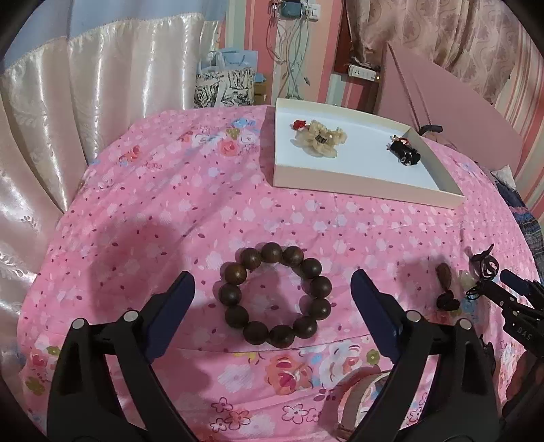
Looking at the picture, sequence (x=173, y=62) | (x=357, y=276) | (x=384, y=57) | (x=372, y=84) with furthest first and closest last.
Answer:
1. (x=372, y=84)
2. (x=384, y=57)
3. (x=173, y=62)
4. (x=357, y=276)

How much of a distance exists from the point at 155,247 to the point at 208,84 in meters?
0.57

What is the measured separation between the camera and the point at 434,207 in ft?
0.88

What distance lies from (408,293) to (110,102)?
552mm

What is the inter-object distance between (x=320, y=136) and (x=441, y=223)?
240 millimetres

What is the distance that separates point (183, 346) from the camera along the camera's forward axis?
133 millimetres

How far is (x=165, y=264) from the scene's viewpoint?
0.570ft

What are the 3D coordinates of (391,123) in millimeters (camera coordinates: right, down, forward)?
(279, -219, 399)

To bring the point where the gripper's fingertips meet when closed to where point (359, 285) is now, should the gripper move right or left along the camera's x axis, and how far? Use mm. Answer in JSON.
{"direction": "right", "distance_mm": 44}

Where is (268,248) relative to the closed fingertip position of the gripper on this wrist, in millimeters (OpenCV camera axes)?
(-3, -7, 56)

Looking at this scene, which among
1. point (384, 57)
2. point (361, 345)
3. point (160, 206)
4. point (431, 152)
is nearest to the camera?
point (361, 345)

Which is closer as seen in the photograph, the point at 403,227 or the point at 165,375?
the point at 165,375

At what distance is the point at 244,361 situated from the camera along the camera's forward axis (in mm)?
133

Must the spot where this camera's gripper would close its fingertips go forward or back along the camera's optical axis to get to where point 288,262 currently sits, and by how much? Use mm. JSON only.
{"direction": "forward", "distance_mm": 54}

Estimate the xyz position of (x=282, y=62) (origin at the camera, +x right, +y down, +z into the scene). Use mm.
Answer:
(49, -753, 827)

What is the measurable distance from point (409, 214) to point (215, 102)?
0.58m

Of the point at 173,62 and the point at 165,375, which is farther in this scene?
the point at 173,62

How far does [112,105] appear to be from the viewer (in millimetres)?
279

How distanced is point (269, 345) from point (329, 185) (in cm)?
19.1

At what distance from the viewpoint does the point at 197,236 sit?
0.630 feet

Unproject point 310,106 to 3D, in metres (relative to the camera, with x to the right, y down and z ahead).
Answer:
(0.080, -0.230, 0.391)

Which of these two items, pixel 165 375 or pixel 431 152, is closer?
pixel 165 375

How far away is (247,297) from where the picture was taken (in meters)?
0.17

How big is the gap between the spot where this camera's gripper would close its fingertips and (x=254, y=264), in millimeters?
52

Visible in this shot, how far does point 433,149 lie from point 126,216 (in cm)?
63.2

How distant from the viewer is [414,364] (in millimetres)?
42

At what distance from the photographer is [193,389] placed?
4.38 inches
